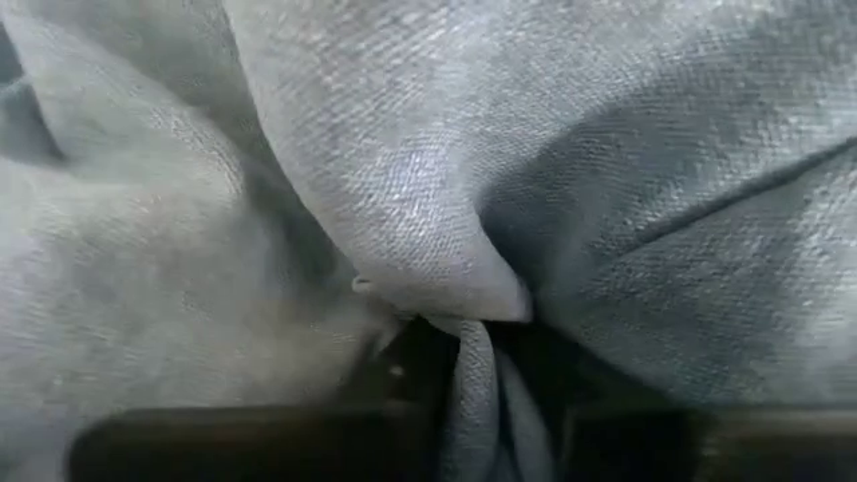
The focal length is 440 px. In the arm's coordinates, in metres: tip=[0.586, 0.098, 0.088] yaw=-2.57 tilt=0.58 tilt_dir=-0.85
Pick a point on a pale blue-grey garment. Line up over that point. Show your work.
Pale blue-grey garment: pixel (472, 351)
Where the gripper would land: (478, 315)
Offset right in the image ~ -0.002 m
Offset up in the image ~ -0.008 m
Image right, in the arm's axes = (cos(yaw), sin(yaw)) = (cos(-2.57), sin(-2.57)) = (-0.841, -0.541)
Image up, in the arm's axes = (-sin(yaw), cos(yaw)) = (0.541, -0.841)
Move = offset right * image right + offset up * image up = -0.002 * (-0.841, -0.541) + (-0.008) * (0.541, -0.841) = (-0.003, 0.008) m
New position = tip + move = (0.586, 0.098) + (-0.003, 0.008) = (0.583, 0.106) m
Distance to move = sqrt((-0.003)**2 + 0.008**2) = 0.009 m
Already lined up (within 0.02 m)? 0.009 < 0.02, so yes
